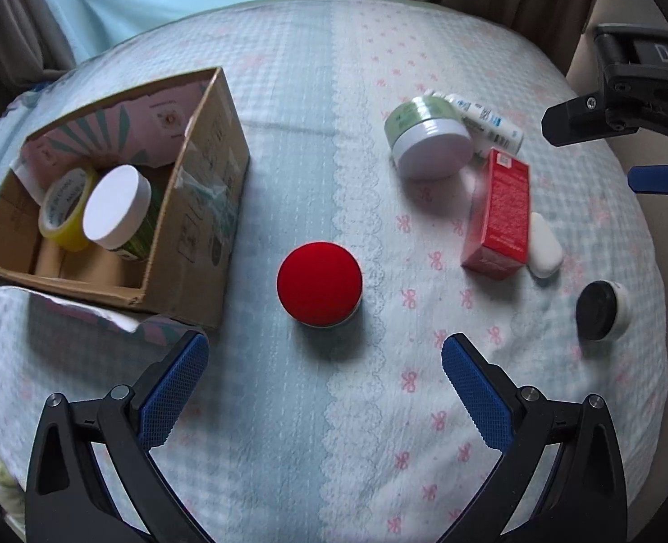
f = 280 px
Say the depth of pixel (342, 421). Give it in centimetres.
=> Roughly 16.5 centimetres from the viewpoint.
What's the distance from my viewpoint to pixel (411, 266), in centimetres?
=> The depth is 19.9 centimetres.
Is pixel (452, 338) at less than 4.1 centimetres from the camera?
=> no
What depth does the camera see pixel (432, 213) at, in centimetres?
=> Estimated at 21.2 centimetres.
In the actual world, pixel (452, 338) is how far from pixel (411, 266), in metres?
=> Straight line: 0.103 metres.
